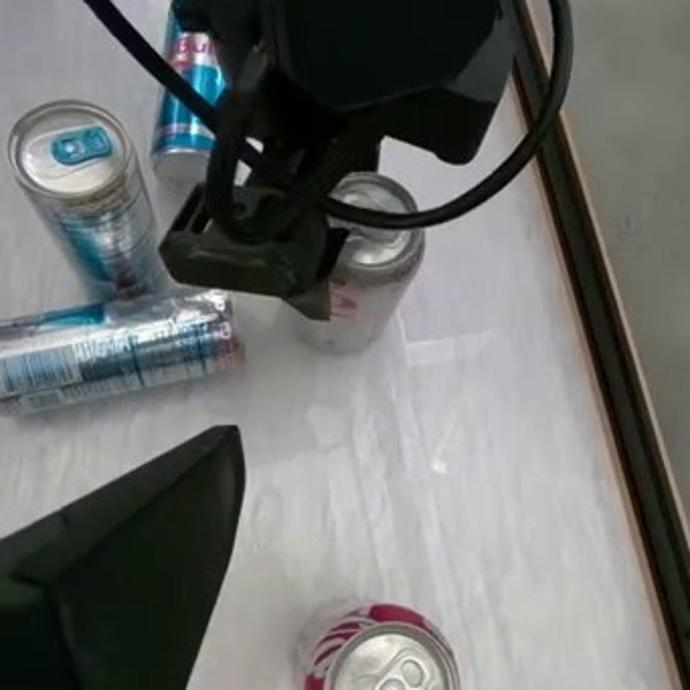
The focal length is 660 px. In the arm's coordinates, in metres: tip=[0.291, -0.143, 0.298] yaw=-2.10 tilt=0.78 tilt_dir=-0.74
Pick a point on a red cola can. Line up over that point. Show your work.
Red cola can: at (379, 674)
Going straight down, the gripper lands at: (323, 580)
Offset right in the image ≈ 0.014 m
Offset up in the image ≈ -0.043 m
Image right, in the arm's axes = (cos(yaw), sin(yaw)) = (cos(-2.10), sin(-2.10)) = (-0.505, -0.863)
Image up, in the arm's axes = (-sin(yaw), cos(yaw)) = (0.863, -0.505)
Move = offset right × image right + offset up × image up = 0.014 × (-0.505, -0.863) + (-0.043) × (0.863, -0.505) = (-0.044, 0.010) m
Target = tip + move = (0.291, -0.143) + (-0.044, 0.010) = (0.247, -0.133) m
Length of the move = √((-0.044)² + 0.010²) = 0.045 m
Lined up to begin with (within 0.02 m)? 0.045 ≥ 0.02, so no
